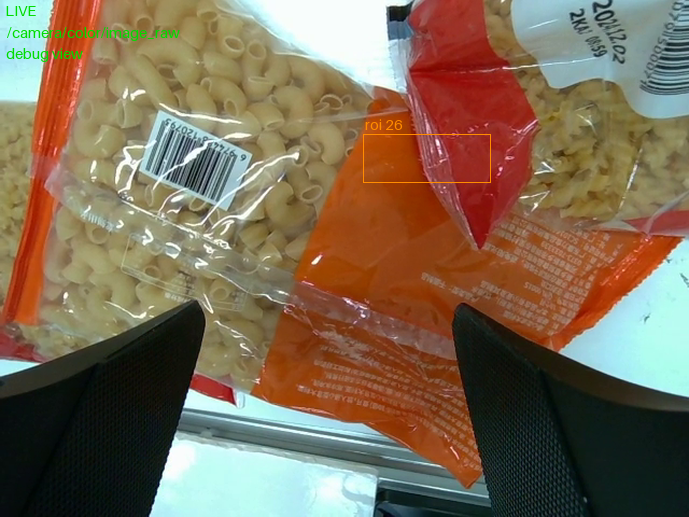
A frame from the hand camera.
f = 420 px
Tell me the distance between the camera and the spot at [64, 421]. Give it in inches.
About 3.0 inches
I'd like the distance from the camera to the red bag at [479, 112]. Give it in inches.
About 5.7 inches
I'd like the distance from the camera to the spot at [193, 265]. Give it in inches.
About 6.8 inches
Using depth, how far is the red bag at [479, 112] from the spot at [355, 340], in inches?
About 4.3 inches
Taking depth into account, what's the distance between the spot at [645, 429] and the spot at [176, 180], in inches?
About 6.2 inches
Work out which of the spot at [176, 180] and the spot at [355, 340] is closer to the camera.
The spot at [176, 180]
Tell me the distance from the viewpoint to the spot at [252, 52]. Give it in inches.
About 6.5 inches
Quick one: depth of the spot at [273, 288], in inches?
About 7.0 inches
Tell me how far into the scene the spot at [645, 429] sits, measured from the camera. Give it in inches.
About 2.1 inches
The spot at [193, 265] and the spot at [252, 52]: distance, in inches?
About 3.5 inches
